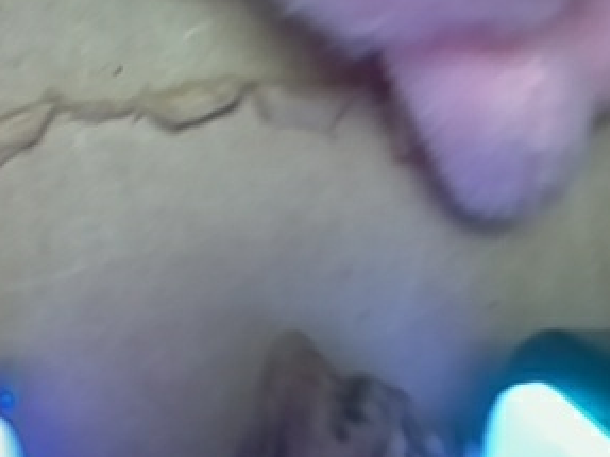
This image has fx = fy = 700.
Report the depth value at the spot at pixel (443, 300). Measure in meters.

Its depth is about 0.073 m.

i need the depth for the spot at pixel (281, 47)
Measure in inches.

That's 2.8 in.

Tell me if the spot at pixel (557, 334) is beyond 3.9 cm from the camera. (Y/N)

Y

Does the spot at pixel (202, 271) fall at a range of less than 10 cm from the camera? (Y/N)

Y

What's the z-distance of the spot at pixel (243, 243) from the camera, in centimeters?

Looks like 6.9 cm.

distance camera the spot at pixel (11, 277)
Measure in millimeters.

It's about 65 mm away.

